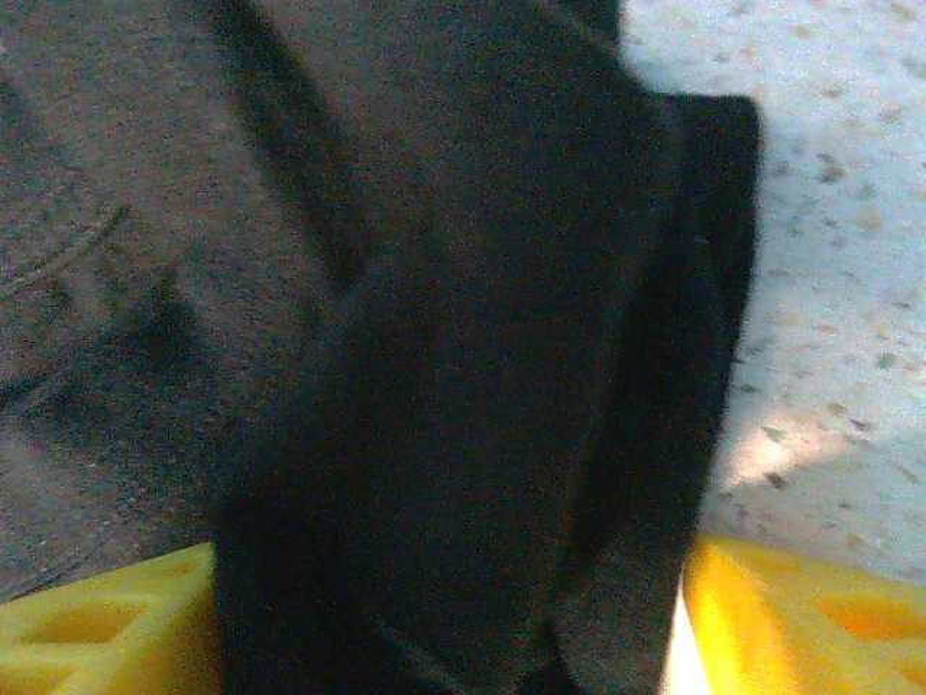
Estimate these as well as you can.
Operator: Can you tell me the distance from the gripper's fingers to the black fabric at pixel [507, 411] in cm?
Robot: 2.6
